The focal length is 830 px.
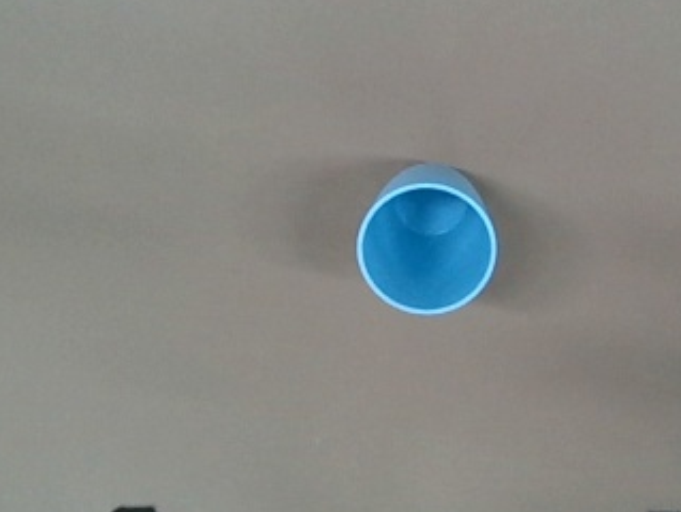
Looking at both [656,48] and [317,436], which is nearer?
[656,48]

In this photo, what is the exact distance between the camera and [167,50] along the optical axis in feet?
1.856

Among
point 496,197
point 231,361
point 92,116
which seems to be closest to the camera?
point 496,197

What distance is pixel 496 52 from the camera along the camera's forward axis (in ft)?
1.718

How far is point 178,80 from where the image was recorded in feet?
1.873

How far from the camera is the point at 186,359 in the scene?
64.0cm

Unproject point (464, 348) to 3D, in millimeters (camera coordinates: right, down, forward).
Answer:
(90, 67, 596)

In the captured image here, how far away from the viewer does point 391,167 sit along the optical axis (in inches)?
22.16

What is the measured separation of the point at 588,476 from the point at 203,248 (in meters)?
0.332

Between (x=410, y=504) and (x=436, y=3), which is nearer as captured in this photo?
(x=436, y=3)

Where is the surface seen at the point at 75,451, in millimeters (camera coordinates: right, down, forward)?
(-204, 152, 686)

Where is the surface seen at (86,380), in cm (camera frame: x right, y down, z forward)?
(-18.9, 9.4, 66.2)

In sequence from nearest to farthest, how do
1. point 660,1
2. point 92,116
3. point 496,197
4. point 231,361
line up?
point 660,1 → point 496,197 → point 92,116 → point 231,361

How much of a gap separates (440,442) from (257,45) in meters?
0.317

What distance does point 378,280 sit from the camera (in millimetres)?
486

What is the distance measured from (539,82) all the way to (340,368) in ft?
0.828

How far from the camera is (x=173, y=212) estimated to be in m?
0.604

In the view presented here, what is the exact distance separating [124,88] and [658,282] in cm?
38.9

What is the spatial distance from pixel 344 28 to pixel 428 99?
7.0 centimetres

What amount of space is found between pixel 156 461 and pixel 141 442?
0.020 m

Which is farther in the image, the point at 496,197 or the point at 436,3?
the point at 496,197

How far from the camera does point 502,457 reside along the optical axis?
62.0 centimetres

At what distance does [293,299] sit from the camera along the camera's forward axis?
609 millimetres
